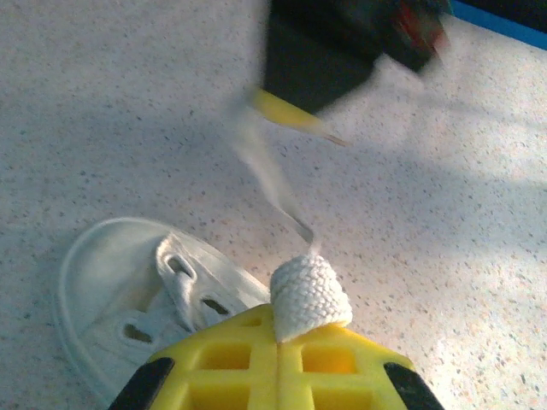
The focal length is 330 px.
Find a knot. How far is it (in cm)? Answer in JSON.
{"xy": [308, 298], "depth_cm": 7.4}
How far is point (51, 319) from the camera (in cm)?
20.2
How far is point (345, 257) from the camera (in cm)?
25.3
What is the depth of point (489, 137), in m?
0.355
